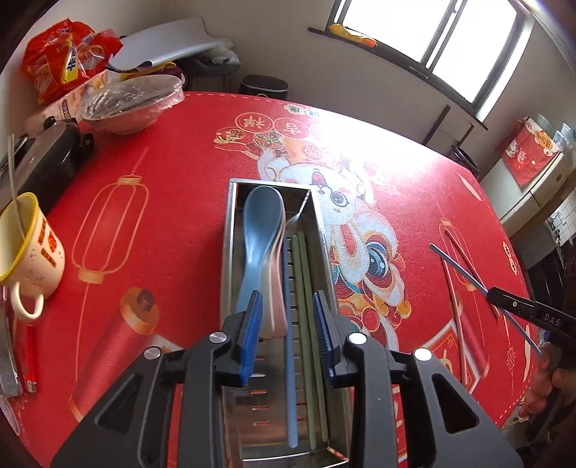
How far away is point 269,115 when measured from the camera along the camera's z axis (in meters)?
0.40

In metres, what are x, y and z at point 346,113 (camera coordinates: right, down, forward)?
(0.364, -0.757, 1.142)

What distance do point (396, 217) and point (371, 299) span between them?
158mm

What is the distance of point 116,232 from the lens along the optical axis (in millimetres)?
200

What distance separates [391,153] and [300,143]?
9.26 inches

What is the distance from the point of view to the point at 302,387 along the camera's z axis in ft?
0.55

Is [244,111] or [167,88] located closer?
[167,88]

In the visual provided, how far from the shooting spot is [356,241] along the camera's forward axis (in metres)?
0.28

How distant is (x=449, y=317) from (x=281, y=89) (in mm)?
1038

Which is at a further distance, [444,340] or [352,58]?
[352,58]

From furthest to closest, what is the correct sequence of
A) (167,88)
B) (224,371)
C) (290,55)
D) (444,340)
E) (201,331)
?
(290,55), (167,88), (444,340), (201,331), (224,371)

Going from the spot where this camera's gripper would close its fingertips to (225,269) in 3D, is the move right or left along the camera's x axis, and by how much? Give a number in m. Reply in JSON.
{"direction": "left", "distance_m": 0.048}

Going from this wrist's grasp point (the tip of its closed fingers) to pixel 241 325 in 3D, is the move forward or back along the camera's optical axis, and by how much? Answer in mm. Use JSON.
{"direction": "back", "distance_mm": 40}

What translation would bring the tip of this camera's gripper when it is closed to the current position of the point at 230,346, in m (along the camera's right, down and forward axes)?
(-0.021, 0.007, -0.052)

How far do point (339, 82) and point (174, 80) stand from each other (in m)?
1.01

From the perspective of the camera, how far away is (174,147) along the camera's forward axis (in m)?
0.29

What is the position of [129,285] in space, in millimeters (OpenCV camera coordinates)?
(-156, 45, 177)

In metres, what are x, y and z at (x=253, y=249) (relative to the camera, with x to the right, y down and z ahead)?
(-0.029, 0.009, 0.196)

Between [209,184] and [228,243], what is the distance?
122mm

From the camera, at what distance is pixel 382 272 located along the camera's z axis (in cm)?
25.8

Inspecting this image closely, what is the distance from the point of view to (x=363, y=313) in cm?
22.3

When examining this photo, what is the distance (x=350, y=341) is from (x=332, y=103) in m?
1.32

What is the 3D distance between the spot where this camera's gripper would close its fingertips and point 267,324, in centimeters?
6.0

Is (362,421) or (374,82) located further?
(374,82)

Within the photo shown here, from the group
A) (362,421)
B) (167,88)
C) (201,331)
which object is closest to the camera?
(362,421)

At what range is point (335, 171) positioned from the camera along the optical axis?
344mm

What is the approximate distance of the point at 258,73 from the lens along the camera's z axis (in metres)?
0.92
